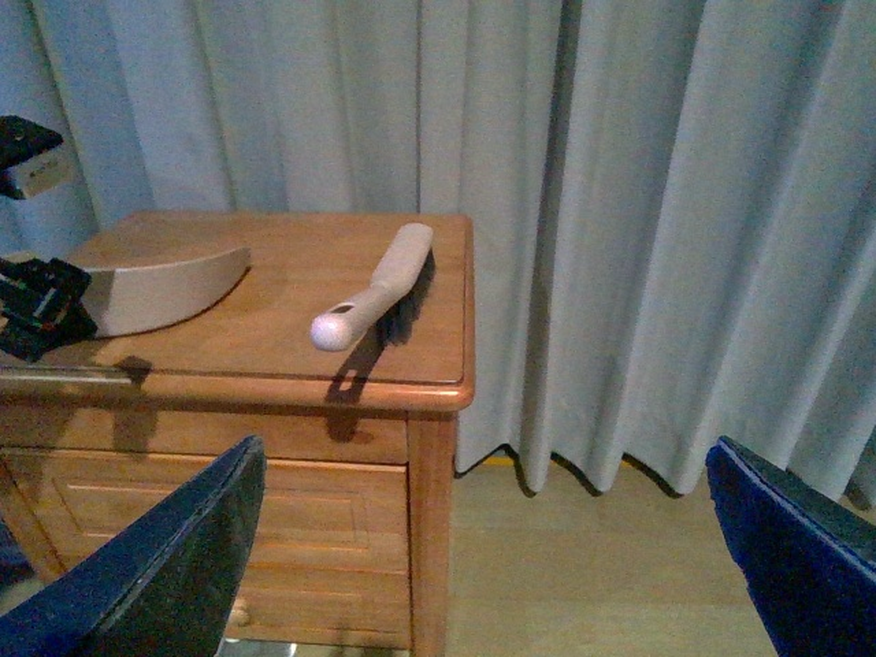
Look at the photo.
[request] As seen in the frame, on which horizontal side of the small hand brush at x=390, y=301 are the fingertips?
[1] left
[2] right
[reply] 2
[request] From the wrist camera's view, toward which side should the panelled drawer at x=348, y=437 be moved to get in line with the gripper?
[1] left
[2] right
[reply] 2
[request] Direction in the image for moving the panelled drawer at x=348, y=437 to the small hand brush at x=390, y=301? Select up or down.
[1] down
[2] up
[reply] 2
